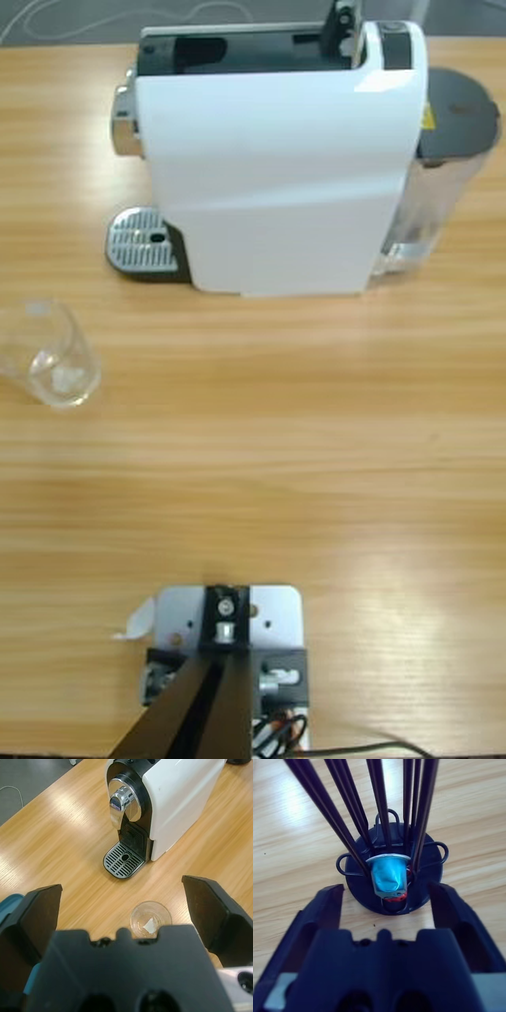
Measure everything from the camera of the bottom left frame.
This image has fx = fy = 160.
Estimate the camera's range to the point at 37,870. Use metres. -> 0.408 metres
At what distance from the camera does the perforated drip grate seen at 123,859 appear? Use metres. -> 0.373 metres
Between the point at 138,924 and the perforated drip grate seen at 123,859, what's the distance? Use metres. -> 0.154 metres
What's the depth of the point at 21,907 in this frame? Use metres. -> 0.079 metres
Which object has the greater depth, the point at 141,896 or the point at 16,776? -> the point at 16,776
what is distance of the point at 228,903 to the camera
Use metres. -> 0.079 metres
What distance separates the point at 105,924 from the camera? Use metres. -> 0.351 metres
